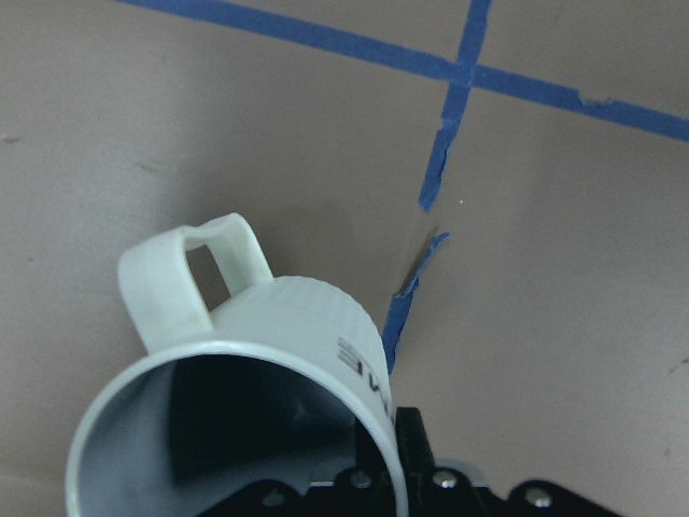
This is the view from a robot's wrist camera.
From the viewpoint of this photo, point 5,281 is 22.5 centimetres away.
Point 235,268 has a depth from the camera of 20.2 centimetres.
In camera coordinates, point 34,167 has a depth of 21.4 centimetres.
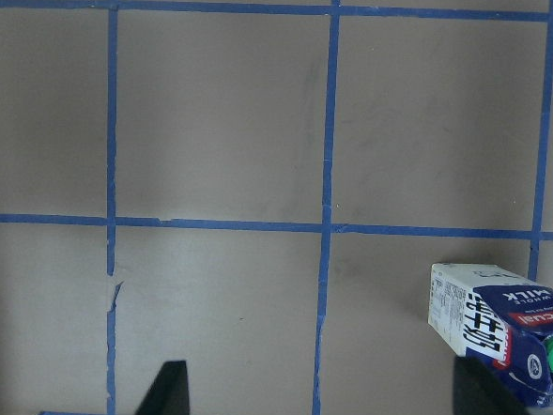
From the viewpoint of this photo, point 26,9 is 48.5 centimetres away.
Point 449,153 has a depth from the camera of 48.0 centimetres.
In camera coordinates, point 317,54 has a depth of 47.6 centimetres.
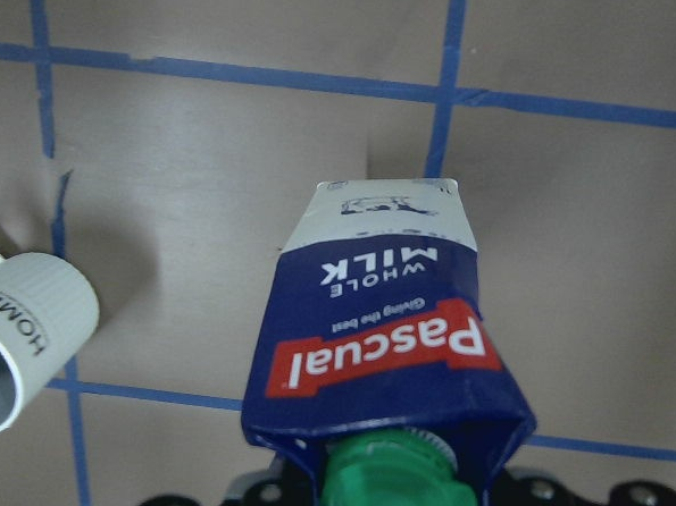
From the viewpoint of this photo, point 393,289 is 15.6 centimetres away.
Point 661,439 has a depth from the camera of 38.7 centimetres.
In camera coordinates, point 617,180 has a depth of 32.3 centimetres.
